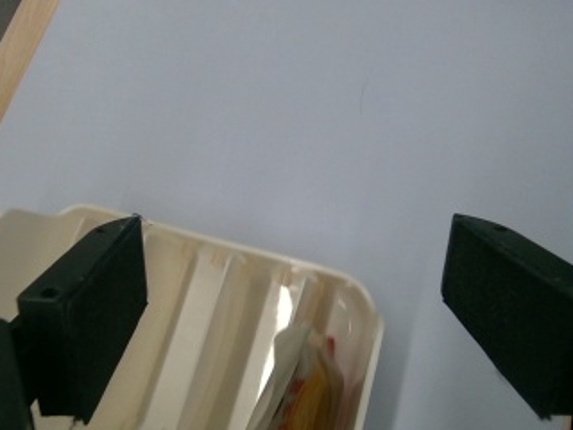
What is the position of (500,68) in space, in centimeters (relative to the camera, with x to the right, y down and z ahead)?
(15.2, -10.5, 29.0)

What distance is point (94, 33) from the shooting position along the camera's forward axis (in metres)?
0.37

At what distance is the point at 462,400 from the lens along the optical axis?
0.778 ft

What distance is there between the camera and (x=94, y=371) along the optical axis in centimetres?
7.0

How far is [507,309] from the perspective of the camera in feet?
0.27

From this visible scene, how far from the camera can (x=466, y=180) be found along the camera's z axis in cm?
27.3

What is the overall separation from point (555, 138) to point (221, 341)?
0.26 metres

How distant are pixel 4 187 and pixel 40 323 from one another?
1.179 feet

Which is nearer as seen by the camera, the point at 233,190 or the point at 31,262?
the point at 31,262

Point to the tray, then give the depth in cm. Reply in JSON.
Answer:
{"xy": [179, 296], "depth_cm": 27.8}

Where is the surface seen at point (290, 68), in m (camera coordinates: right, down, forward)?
(0.003, -0.120, 0.321)

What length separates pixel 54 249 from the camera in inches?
10.10

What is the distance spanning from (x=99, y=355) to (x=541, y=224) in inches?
10.65

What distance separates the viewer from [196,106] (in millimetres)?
327

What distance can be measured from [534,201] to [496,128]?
0.06 m

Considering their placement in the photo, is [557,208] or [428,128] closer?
[557,208]

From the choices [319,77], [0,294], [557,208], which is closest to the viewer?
[0,294]

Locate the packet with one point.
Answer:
(308, 377)

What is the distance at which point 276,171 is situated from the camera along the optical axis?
0.979 feet
